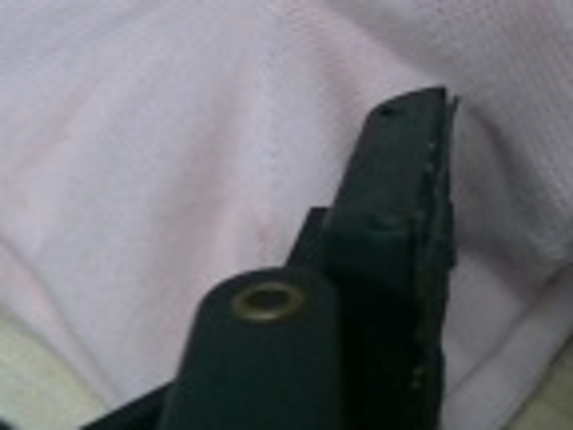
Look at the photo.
Measured from the camera, point <61, 133> is 0.124 metres away.
From the lens, point <228, 77> is about 0.104 metres away.
Point <153, 372> lies at a distance from point <61, 133> of about 0.041 metres.
Measured in 3D, the distance from point <332, 141> to point <503, 161> is 0.020 metres.
Between point <93, 121> and point <503, 161>, the greater distance from the camera belongs to point <93, 121>.
The distance between the lens and point <153, 372> is 0.099 metres.
